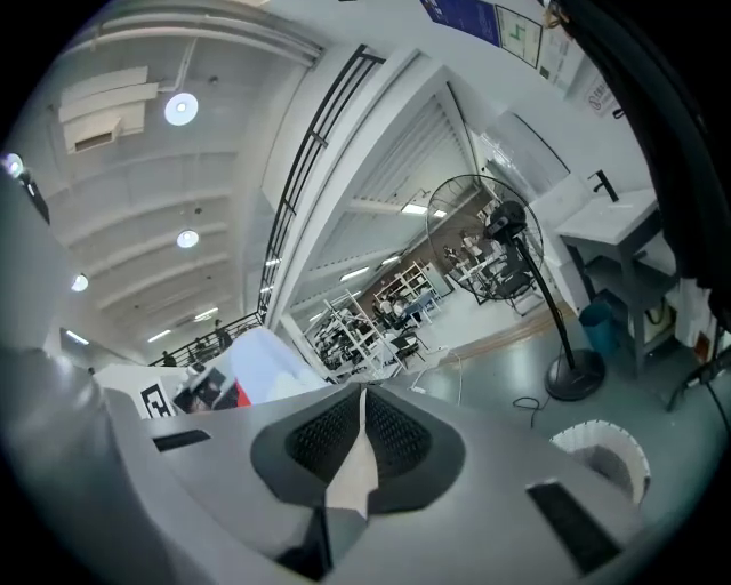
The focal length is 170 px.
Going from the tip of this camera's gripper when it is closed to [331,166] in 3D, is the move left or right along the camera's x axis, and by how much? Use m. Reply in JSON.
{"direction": "left", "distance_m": 0.370}

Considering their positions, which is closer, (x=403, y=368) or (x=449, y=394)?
(x=449, y=394)

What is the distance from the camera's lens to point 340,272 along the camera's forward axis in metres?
4.932

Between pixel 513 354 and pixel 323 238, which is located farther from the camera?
pixel 323 238

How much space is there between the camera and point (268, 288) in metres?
4.806

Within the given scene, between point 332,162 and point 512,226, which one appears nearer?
point 512,226

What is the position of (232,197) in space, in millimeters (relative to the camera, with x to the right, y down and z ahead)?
(-3931, -3023, 3941)

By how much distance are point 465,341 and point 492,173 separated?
248.7 cm

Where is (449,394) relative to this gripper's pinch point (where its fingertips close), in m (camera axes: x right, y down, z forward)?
(0.806, 0.854, 1.307)

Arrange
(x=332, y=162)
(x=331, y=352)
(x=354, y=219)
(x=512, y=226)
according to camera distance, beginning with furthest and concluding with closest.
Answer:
1. (x=331, y=352)
2. (x=354, y=219)
3. (x=332, y=162)
4. (x=512, y=226)

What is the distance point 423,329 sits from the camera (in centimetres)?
498.2

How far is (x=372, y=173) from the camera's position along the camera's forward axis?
2.168 meters

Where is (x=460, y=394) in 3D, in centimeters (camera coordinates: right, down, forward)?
(85.4, 85.5, 130.5)

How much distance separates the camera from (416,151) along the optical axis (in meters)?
2.142

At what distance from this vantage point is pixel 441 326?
416.7 cm

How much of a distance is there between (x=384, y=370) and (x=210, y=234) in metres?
6.774

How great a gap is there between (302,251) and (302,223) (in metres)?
0.516

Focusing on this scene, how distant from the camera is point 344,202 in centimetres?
200.3

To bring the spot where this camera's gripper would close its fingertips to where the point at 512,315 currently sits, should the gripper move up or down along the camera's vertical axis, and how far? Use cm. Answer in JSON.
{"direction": "down", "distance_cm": 21.3}

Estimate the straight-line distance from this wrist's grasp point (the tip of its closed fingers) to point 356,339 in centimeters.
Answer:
312.7

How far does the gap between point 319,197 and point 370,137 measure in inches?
38.16

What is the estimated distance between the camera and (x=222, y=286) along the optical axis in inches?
255.27

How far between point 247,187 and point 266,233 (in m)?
1.483

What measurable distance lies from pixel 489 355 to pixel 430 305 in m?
4.368

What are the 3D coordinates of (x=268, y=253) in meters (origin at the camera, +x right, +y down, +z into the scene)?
(-2.375, -1.132, 3.887)

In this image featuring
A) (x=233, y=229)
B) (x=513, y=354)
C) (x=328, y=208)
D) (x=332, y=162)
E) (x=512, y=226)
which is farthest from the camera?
(x=233, y=229)

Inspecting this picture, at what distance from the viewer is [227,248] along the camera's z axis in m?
5.549
